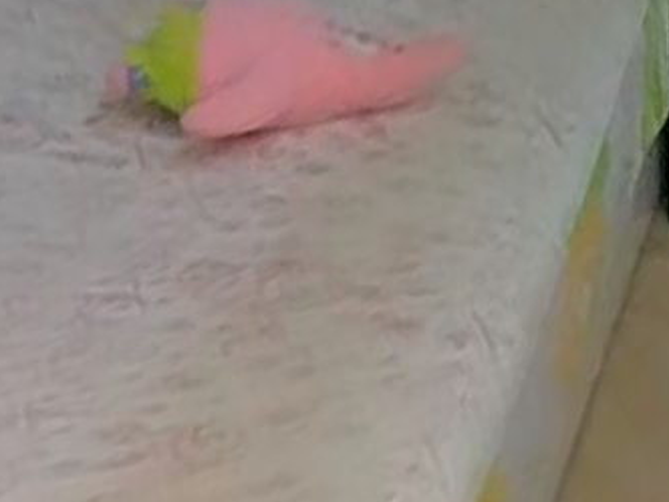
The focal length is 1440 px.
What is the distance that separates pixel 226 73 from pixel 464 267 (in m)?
0.415

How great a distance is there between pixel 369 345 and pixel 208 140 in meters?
0.462

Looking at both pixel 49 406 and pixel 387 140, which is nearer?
pixel 49 406

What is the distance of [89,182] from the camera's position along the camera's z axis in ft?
5.316

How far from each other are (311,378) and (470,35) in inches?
25.49

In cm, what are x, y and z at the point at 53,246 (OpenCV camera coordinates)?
(-29.5, -0.4, 150.0)

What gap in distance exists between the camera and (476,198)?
1.476 meters

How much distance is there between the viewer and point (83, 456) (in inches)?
46.75

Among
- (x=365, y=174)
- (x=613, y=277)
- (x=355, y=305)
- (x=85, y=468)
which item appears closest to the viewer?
(x=85, y=468)

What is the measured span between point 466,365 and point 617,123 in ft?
2.055

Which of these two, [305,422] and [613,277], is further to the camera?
[613,277]

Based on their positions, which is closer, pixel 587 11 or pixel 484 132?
pixel 484 132

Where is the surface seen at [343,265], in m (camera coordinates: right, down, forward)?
(0.009, 0.014, 1.403)

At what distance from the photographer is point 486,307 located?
1339 mm

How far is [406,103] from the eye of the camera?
1.676m

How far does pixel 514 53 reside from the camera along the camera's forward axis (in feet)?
5.795

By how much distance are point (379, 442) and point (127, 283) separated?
38.1 centimetres

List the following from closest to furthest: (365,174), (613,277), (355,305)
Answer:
1. (355,305)
2. (365,174)
3. (613,277)

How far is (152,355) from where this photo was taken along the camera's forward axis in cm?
131.4

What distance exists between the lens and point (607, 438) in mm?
1889

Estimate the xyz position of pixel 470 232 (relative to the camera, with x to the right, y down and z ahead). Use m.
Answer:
(0.133, -0.018, 1.426)

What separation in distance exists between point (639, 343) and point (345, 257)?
76.7cm

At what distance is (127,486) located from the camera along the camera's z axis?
115.3 cm
